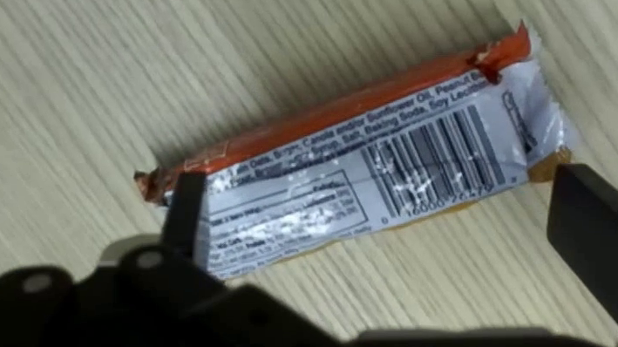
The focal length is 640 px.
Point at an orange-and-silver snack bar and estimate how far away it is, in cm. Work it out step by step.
Location: (354, 167)
Opposite edges: (333, 100), (385, 229)
Apparent span = √((385 - 333)² + (229 - 100)²) = 139 px
Actual span ≈ 3.9 cm
Depth = focal length · actual span / apparent span = 640 · 3.9 / 139 = 18.0 cm
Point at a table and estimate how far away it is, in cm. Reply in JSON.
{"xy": [45, 32], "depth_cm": 20.4}
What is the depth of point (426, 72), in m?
0.169
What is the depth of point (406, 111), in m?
0.166
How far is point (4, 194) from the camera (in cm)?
22.4
